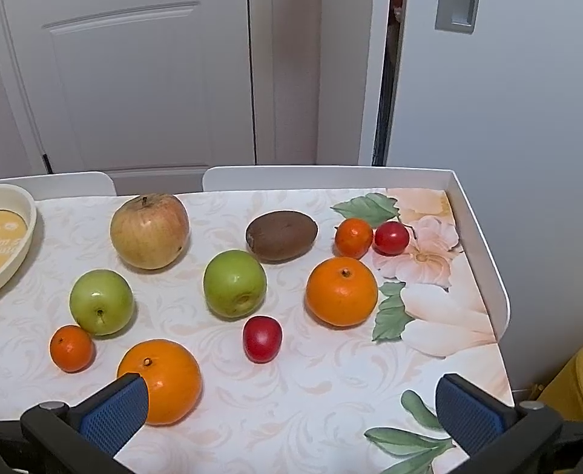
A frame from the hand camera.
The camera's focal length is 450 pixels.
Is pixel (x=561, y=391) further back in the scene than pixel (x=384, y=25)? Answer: yes
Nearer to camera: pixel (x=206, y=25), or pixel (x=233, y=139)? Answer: Going with pixel (x=206, y=25).
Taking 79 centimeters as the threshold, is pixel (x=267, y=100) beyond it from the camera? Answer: yes
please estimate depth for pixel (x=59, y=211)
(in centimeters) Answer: It's roughly 48.3 centimeters from the lens.
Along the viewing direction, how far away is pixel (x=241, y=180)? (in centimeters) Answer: Depth: 48.7 centimeters.
